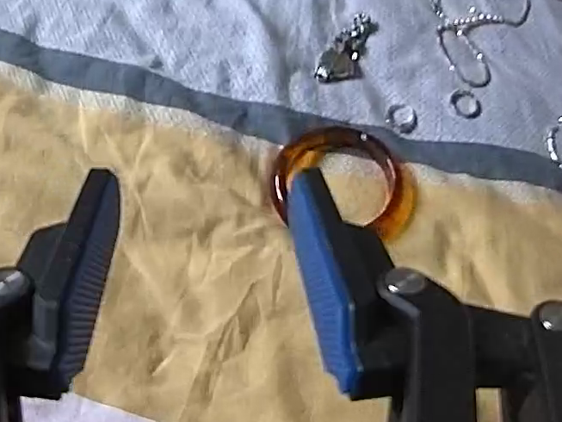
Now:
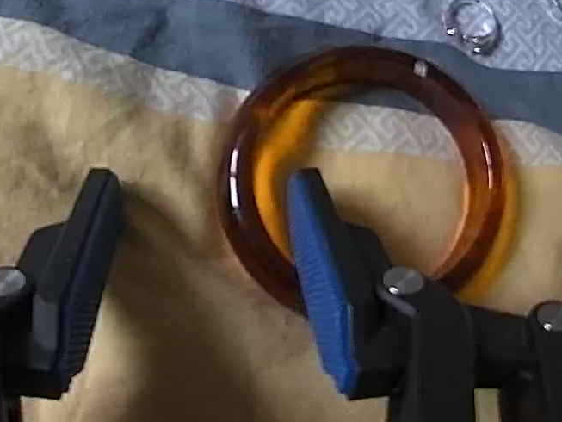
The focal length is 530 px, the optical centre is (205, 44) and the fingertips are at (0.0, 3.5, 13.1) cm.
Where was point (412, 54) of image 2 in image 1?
[362, 131]
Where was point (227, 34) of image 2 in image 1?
[275, 119]
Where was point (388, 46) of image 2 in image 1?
[352, 127]
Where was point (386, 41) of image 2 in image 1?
[352, 125]
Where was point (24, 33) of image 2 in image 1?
[183, 115]
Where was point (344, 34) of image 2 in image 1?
[331, 121]
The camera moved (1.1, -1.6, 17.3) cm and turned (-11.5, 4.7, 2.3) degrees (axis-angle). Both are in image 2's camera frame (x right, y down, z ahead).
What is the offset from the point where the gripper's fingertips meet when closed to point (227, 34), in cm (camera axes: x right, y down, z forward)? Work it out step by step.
Same point in image 1: (275, 119)
Lens distortion: too large to triangulate
Estimated depth ~ 14.5 cm
Right of the camera = (x - centre x) * depth / focal length = (227 - 205) * 14.5 / 530 = 0.6 cm
Down from the camera = (y - centre y) * depth / focal length = (34 - 44) * 14.5 / 530 = -0.3 cm
From the fingertips = (right, down, depth) - fingertips = (0.6, -0.3, 14.5) - (0.0, 3.5, 13.1) = (0.6, -3.8, 1.4) cm
Would closing now pinch that exact spot? no
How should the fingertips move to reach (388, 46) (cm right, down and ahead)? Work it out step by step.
Same point in image 1: (352, 127)
Lens distortion: small
Corrected for the turn = (352, 127) rotated by (11.5, -4.7, -2.3) degrees = (306, 14)
Disparity in x = 306 - 388 = -82 px
Pixels from centre = 306 - 205 = 101 px
Depth = (focal length * move right - pixels from centre * move ahead) / disparity = (530 * 1.1 - 101 * 17.3) / (-82) = (583 - 1747.3) / (-82) = -1164.3 / (-82) = 14.2 cm
Right of the camera ~ 5.2 cm
Down from the camera ~ 0.1 cm
From the fingertips = (right, down, depth) - fingertips = (5.2, 0.1, 14.2) - (0.0, 3.5, 13.1) = (5.2, -3.4, 1.1) cm
Would closing now pinch that exact spot? no
